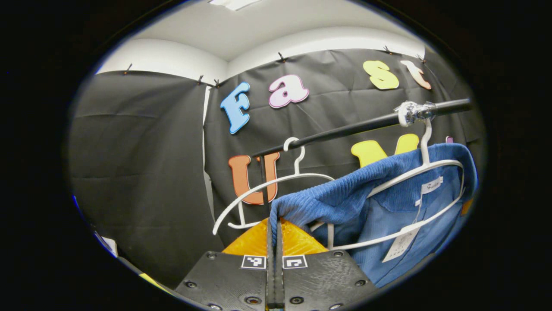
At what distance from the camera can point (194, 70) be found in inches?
42.65

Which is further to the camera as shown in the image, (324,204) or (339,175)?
(339,175)

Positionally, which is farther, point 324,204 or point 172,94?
point 172,94

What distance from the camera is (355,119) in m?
0.497

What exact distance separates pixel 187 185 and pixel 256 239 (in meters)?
0.732

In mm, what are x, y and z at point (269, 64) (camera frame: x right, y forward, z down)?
(-41, 701, -687)

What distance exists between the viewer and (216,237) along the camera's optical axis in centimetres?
66.3

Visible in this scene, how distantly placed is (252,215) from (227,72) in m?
1.929

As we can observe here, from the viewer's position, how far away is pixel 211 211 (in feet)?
2.422

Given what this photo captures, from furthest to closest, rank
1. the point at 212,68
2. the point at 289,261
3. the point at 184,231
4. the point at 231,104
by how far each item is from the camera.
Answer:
1. the point at 212,68
2. the point at 231,104
3. the point at 184,231
4. the point at 289,261

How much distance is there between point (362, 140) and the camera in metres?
0.473

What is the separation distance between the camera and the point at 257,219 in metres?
0.638

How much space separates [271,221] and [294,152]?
1.624 ft

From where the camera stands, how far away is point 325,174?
0.532 m

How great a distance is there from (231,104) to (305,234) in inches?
33.51

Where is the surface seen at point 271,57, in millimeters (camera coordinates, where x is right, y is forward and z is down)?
(-57, 1161, -1281)

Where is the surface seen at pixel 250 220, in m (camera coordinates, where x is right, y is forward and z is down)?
(-0.137, 0.657, 0.373)

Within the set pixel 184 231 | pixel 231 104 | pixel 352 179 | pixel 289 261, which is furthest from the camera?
pixel 231 104

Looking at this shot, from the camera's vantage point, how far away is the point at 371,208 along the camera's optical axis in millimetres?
134

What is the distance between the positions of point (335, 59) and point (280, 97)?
0.431m

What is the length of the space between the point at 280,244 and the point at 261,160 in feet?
1.152

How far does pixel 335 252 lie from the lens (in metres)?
0.062

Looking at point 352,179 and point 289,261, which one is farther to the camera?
point 352,179
